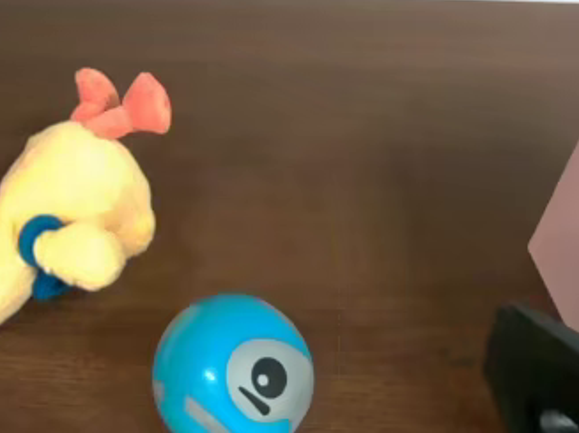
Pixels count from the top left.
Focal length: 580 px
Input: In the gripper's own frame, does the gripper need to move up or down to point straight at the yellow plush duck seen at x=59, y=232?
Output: down
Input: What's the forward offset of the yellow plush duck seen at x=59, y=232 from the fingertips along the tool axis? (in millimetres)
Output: 129
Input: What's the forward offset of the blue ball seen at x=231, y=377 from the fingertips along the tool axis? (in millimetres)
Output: 62
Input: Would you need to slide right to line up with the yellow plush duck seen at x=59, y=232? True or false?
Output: false
